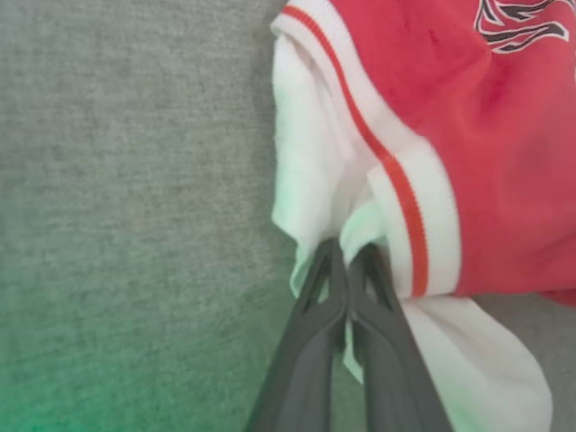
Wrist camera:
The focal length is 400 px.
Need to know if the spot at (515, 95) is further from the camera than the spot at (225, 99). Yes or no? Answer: Yes.
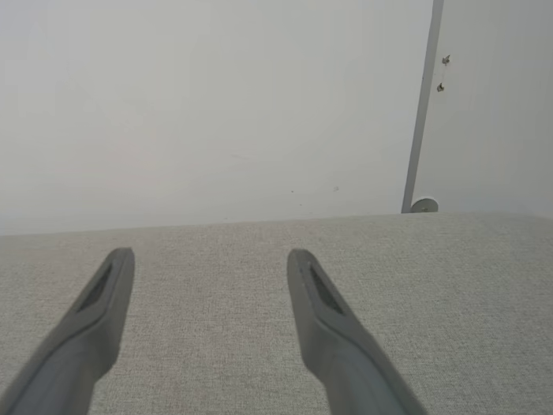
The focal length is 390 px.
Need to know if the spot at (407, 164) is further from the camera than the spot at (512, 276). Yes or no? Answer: Yes.
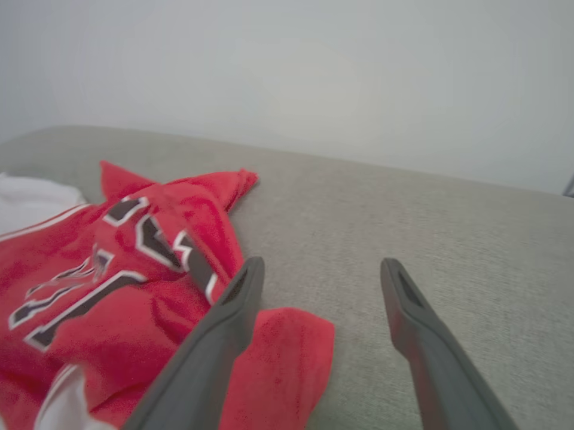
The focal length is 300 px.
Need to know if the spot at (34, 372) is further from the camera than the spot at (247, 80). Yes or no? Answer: No.
